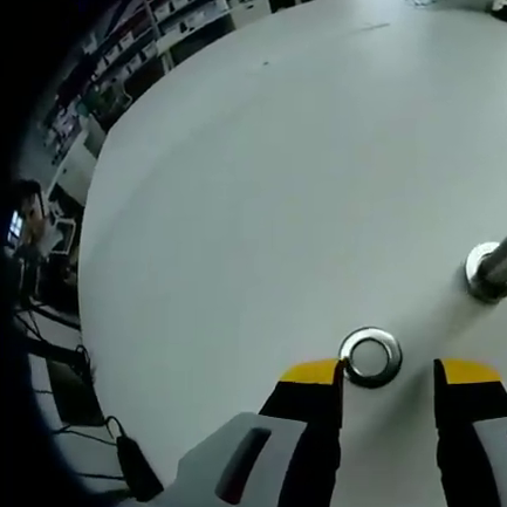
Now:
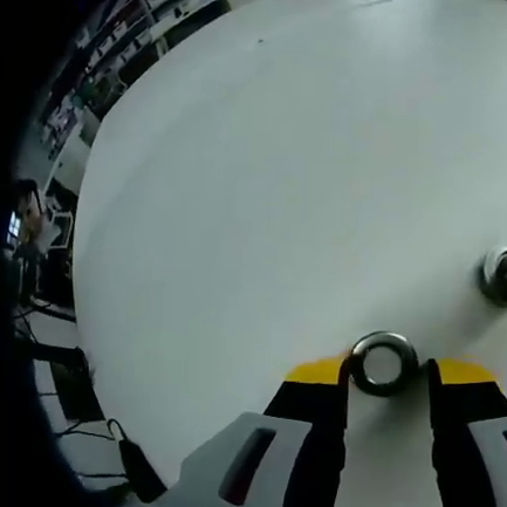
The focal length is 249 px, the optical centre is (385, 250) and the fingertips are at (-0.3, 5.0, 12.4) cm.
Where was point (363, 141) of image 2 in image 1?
[359, 157]
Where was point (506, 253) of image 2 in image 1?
[486, 254]
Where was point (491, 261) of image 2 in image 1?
[472, 262]
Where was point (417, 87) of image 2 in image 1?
[411, 106]
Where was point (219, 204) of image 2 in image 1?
[223, 214]
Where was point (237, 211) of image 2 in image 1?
[240, 221]
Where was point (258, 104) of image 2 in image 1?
[262, 123]
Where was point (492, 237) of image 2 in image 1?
[474, 241]
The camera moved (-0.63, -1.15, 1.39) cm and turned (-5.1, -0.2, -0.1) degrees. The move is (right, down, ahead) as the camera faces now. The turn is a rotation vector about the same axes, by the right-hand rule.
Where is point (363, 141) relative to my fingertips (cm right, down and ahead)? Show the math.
In image 1: (359, 157)
Lens distortion: too large to triangulate
Estimated depth ≈ 16.6 cm
Right of the camera ≈ -1.5 cm
Down from the camera ≈ -7.9 cm
Offset = (right, down, depth) - fingertips = (-1.5, -7.9, 16.6) - (-0.3, 5.0, 12.4) = (-1.2, -12.9, 4.2) cm
Would the fingertips close on that exact spot? no
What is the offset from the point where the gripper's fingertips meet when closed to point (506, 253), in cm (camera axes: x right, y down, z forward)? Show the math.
In image 1: (486, 254)
Lens distortion: significant, but it mostly cancels in the depth
Without the rotation = (486, 254) rotated by (5.1, 0.2, 0.1) degrees = (487, 232)
Disparity in y = 232 - 253 = -21 px
Pixels from centre = 232 - 250 = -18 px
Depth = (focal length * move down - pixels from centre * move ahead) / disparity = (249 * (-1.15) - (-18) * 1.39) / (-21) = (-286.35 - (-25.02)) / (-21) = -261.33 / (-21) = 12.4 cm
Right of the camera ≈ 6.6 cm
Down from the camera ≈ 0.1 cm
Offset = (right, down, depth) - fingertips = (6.6, 0.1, 12.4) - (-0.3, 5.0, 12.4) = (6.9, -4.9, 0.0) cm
Would the fingertips close on that exact spot? no
